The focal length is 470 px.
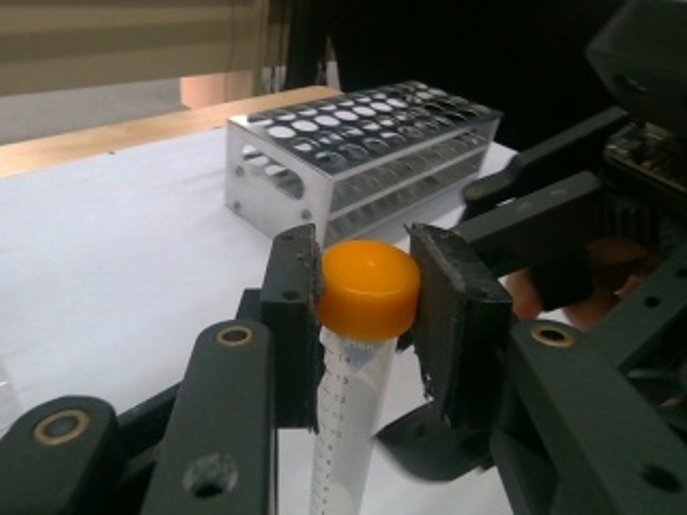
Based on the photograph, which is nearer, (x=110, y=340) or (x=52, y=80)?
(x=110, y=340)

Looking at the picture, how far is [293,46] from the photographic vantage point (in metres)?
1.504

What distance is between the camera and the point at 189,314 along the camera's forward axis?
0.899ft

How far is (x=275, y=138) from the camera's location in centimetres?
31.6

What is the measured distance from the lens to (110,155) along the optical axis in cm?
40.6

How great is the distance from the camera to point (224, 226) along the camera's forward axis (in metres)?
0.350

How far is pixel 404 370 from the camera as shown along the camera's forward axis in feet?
0.887

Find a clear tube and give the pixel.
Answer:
[348,413]

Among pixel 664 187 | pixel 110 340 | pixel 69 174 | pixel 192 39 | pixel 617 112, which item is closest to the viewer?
pixel 664 187

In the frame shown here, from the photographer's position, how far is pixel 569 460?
54 millimetres

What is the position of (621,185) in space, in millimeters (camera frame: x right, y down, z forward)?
(79, -21, 137)

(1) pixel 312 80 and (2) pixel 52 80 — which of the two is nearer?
(2) pixel 52 80

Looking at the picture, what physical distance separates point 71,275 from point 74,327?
0.149 ft

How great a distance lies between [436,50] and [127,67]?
97.3cm

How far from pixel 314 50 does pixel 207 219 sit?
131.5 centimetres

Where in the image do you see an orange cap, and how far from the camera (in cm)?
(370, 288), 9.7 cm

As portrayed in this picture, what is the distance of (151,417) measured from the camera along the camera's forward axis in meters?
0.068

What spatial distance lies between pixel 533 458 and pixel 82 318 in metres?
0.256

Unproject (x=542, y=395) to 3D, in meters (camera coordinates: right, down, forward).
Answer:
(0.026, 0.018, 0.062)
